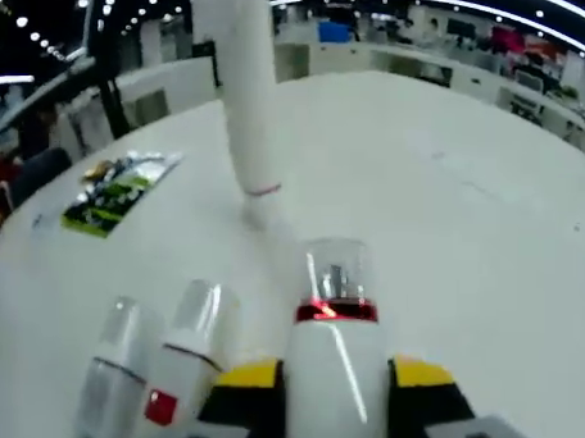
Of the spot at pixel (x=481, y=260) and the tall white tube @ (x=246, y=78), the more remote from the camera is the spot at pixel (x=481, y=260).
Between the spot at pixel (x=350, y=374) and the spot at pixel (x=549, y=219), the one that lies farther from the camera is the spot at pixel (x=549, y=219).
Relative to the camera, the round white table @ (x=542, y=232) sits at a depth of 0.182 m.
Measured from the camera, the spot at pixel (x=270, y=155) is 0.168 m away.
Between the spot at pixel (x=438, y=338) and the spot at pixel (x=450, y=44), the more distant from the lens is the spot at pixel (x=450, y=44).
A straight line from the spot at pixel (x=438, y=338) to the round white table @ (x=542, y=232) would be 0.185 m long.
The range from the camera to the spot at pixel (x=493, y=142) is 0.351 m.
